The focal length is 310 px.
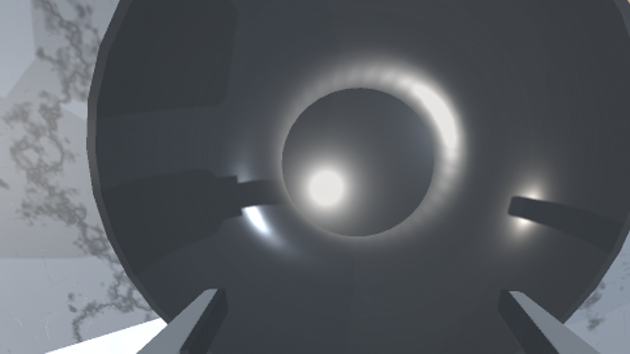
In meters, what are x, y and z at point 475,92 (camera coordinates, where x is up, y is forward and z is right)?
(0.038, 0.138, 0.073)

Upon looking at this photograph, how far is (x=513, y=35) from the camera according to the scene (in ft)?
0.385

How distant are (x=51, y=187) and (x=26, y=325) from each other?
105mm

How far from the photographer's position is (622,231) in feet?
0.338

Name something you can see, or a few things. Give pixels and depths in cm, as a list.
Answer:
- bowl (369, 157): 15.7 cm

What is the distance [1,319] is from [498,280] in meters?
0.303

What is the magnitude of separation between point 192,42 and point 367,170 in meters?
0.095

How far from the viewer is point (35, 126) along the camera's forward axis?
174mm

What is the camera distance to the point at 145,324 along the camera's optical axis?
0.202m

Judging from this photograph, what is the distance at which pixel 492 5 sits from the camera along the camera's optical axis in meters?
0.115

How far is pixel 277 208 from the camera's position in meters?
0.168

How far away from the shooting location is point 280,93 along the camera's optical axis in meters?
0.152

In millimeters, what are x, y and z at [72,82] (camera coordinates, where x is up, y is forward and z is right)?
(46, 166, -120)

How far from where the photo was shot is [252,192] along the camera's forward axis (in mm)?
165
